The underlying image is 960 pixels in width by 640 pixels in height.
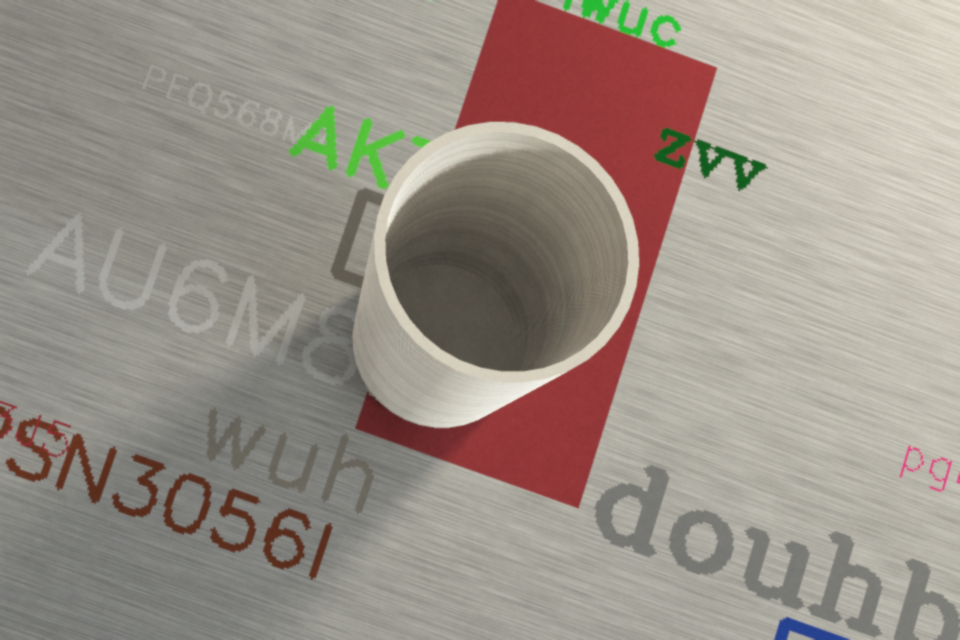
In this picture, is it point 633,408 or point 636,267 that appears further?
point 633,408

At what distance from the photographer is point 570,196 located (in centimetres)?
119.6

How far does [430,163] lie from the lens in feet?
3.864

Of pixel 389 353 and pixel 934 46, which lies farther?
pixel 934 46

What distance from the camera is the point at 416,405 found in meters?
1.230

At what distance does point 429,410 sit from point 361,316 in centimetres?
3.4

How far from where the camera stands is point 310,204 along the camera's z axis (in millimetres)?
1269

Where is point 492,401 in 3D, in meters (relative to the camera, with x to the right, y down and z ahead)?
(0.003, 0.023, 1.200)

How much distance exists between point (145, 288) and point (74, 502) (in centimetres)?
6.7

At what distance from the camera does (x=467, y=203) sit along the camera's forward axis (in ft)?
4.012

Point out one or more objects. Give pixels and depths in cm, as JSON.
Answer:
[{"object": "cup", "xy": [491, 272], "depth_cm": 126.2}]

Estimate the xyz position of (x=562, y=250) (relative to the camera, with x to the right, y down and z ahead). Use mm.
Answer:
(23, -20, 1219)

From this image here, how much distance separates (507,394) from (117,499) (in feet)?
0.415

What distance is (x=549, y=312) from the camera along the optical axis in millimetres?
1237

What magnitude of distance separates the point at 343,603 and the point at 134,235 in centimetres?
12.4

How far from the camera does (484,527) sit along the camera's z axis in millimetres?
1255

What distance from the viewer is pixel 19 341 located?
4.076 feet
